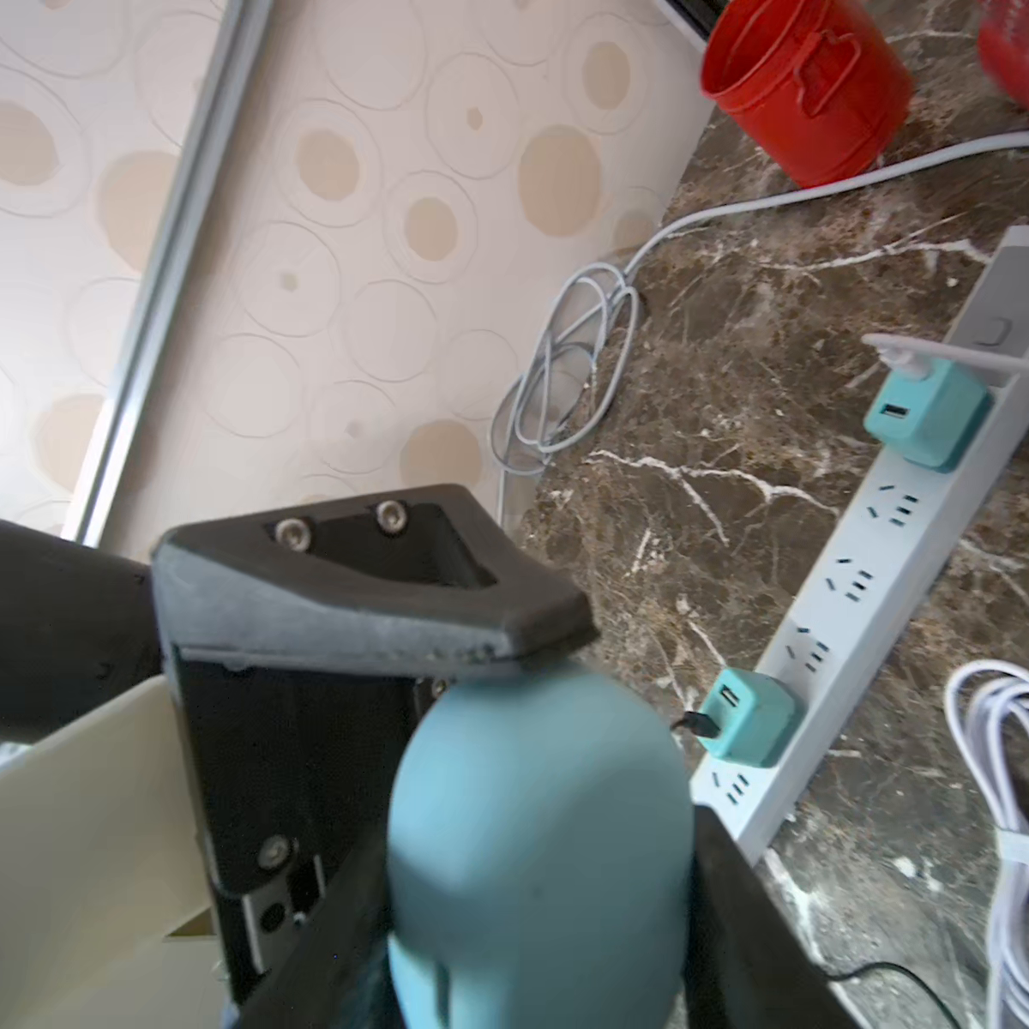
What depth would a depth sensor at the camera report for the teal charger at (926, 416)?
Approx. 255 millimetres

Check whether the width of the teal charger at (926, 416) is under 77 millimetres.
Yes

